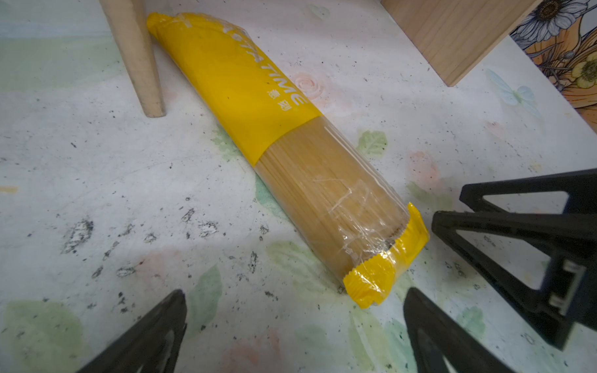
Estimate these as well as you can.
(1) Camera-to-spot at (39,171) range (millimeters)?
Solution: 135 mm
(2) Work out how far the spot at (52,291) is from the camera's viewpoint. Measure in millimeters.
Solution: 116 mm
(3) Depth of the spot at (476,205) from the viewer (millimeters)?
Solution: 195 mm
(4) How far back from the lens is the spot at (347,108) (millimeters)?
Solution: 241 mm
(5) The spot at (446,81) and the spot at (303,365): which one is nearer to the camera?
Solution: the spot at (303,365)
